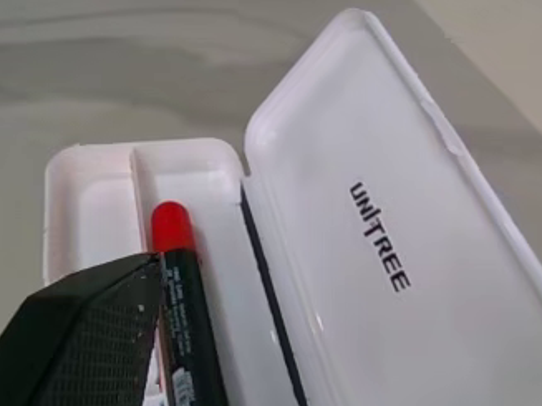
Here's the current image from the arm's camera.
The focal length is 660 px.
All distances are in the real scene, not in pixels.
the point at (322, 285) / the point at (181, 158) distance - 10.9 centimeters
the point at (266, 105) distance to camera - 30.9 centimeters
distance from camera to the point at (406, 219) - 22.0 centimeters
